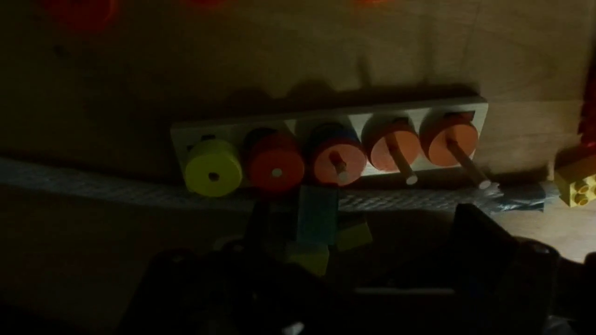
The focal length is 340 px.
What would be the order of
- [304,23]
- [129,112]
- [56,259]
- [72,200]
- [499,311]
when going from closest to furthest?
1. [499,311]
2. [304,23]
3. [129,112]
4. [72,200]
5. [56,259]

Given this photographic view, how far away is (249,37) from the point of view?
0.20m

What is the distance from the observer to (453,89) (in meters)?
0.24

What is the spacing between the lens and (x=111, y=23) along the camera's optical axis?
0.19m

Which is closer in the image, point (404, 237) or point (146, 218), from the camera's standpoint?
point (146, 218)

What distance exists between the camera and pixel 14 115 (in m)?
0.21

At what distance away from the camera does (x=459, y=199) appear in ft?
0.92

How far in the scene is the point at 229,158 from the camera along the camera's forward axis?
21.3 centimetres

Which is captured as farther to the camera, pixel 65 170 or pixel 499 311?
pixel 65 170

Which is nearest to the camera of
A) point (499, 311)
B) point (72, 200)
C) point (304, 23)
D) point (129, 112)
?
point (499, 311)

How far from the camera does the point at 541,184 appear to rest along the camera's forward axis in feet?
0.95

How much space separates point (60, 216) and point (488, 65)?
33.2cm

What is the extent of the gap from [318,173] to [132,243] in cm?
17.8

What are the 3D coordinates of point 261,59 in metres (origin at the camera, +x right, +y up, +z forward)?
(-0.023, 0.068, 0.210)

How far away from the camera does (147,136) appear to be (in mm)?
233

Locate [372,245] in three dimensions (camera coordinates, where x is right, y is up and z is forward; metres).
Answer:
(0.070, -0.073, 0.326)

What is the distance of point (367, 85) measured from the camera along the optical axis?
8.98 inches

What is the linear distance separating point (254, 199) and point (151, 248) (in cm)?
11.0

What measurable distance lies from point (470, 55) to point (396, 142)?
0.07 meters

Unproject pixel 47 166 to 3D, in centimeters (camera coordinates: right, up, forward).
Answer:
(-17.1, 0.2, 23.2)

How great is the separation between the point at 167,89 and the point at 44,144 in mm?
94

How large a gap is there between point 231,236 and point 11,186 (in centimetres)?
16.2

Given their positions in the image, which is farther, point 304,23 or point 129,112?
point 129,112
